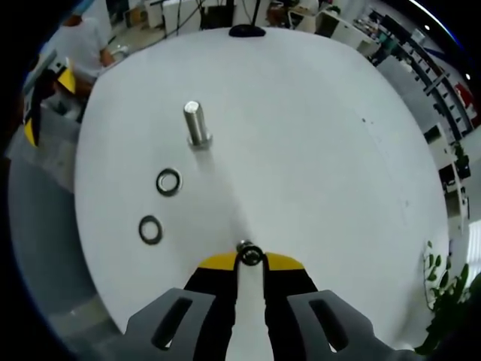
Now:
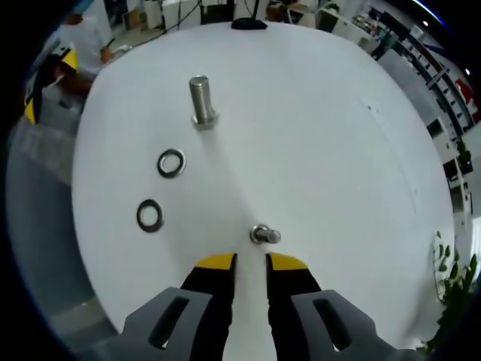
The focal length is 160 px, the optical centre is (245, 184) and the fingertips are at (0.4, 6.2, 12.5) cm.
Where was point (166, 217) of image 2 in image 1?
[165, 231]
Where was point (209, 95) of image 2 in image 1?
[203, 121]
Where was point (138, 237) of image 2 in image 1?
[140, 249]
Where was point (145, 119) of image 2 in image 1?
[142, 136]
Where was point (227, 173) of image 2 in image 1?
[221, 193]
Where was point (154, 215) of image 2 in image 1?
[155, 230]
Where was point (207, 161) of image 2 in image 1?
[203, 180]
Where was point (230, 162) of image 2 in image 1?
[223, 183]
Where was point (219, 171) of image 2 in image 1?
[213, 191]
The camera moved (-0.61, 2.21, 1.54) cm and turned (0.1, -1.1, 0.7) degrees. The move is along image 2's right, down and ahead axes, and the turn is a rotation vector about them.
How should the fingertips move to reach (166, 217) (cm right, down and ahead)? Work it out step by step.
Match in image 1: (165, 231)
Lens distortion: too large to triangulate
Depth ≈ 14.7 cm
Right of the camera ≈ -8.1 cm
Down from the camera ≈ 3.4 cm
From the fingertips = (right, down, depth) - fingertips = (-8.1, 3.4, 14.7) - (0.4, 6.2, 12.5) = (-8.5, -2.8, 2.2) cm
Between the fingers? no
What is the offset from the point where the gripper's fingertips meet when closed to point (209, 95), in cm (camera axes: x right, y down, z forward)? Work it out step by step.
Match in image 1: (203, 121)
Lens distortion: too large to triangulate
Depth ≈ 13.9 cm
Right of the camera ≈ -3.6 cm
Down from the camera ≈ -8.8 cm
From the fingertips = (right, down, depth) - fingertips = (-3.6, -8.8, 13.9) - (0.4, 6.2, 12.5) = (-4.0, -15.0, 1.4) cm
Between the fingers? no
